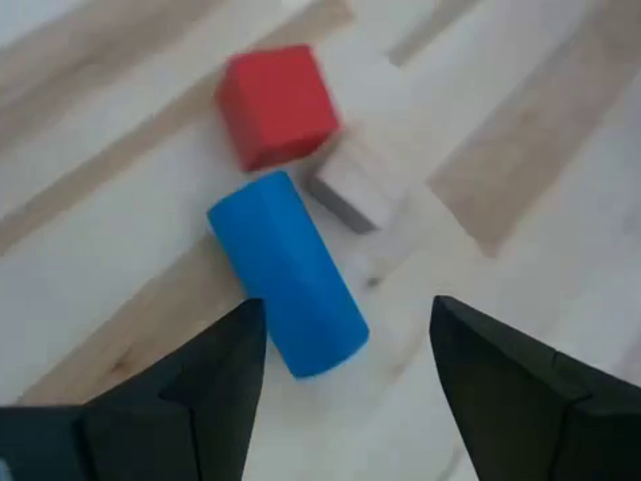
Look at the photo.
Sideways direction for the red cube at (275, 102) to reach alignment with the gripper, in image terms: right.
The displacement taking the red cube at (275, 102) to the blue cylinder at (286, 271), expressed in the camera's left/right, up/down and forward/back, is 0.004 m to the right, 0.053 m down and 0.006 m back.
